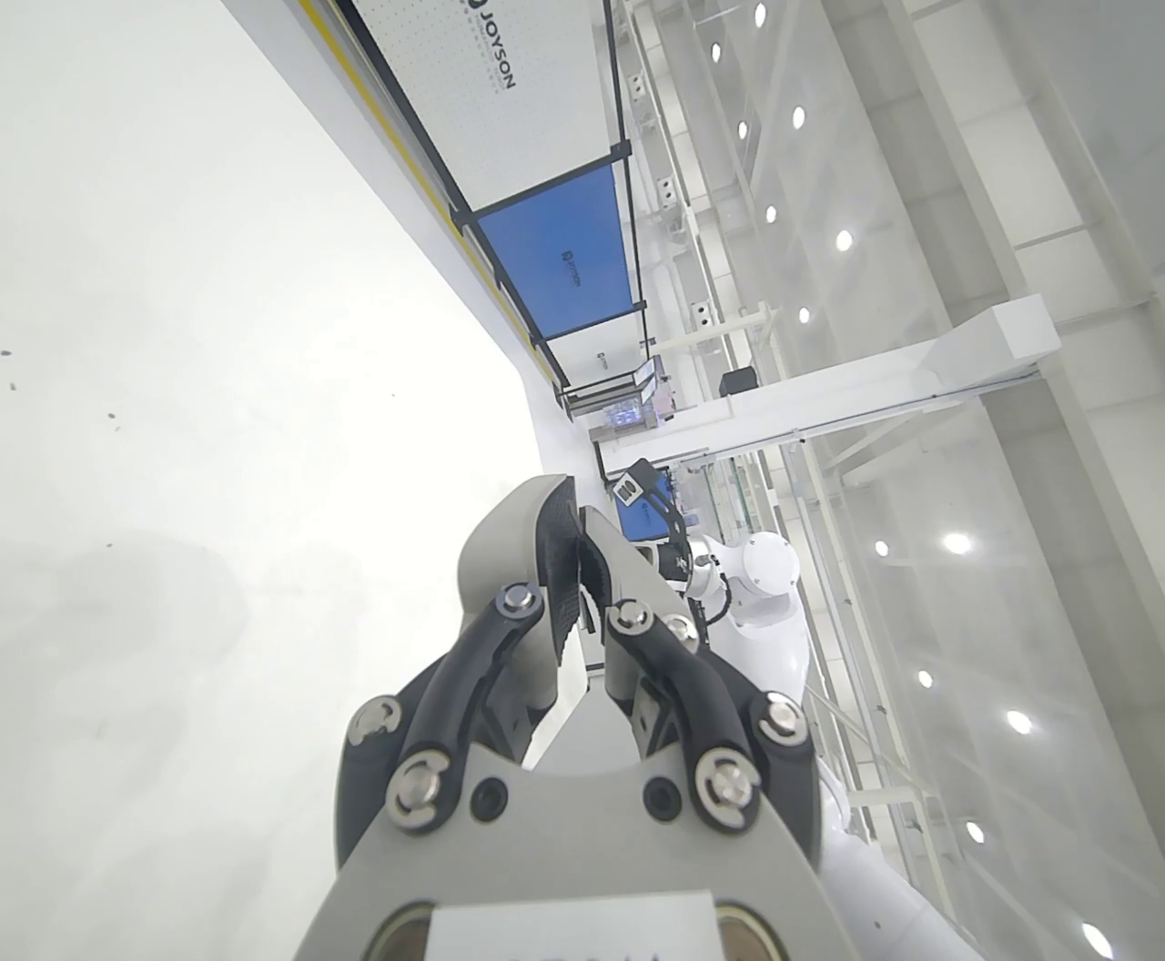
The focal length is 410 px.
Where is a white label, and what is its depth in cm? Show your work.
Position in the image: (653, 925)
Edge pixels: (430, 925), (715, 925)
Apparent size = 715 - 430 = 285 px
Real size ≈ 3.3 cm
Depth = focal length × real size / apparent size = 410 × 3.3 / 285 = 4.7 cm
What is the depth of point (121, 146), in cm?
17.5
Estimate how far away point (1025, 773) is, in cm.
276.1
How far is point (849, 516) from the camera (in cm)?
422.7
